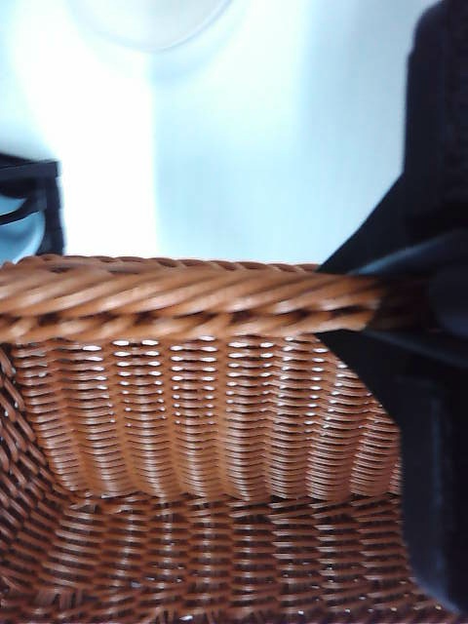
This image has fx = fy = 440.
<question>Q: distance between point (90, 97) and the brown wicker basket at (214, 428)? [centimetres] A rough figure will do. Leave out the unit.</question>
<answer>36</answer>
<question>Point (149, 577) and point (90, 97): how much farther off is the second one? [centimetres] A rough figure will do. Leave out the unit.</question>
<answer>20</answer>
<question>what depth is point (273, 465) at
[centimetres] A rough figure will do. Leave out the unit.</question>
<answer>23</answer>
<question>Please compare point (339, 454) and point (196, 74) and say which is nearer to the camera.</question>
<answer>point (339, 454)</answer>
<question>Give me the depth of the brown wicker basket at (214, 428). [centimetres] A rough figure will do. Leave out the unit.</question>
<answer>22</answer>
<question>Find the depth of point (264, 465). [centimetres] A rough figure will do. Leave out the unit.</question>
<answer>23</answer>
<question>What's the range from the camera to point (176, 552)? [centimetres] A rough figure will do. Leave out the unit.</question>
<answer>24</answer>
